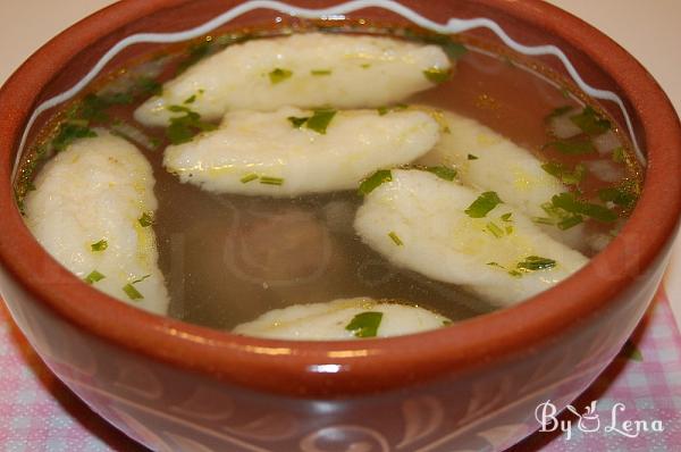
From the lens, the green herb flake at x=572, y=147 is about 30.5 cm away.
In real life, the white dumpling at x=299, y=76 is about 7.9 cm long.
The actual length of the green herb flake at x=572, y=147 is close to 1.2 cm.
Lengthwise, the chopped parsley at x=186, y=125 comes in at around 1.2 cm.
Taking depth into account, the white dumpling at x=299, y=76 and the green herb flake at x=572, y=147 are 7.1 cm apart.
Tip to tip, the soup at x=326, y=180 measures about 13.9 cm.
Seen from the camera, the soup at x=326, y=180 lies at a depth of 29.6 cm.
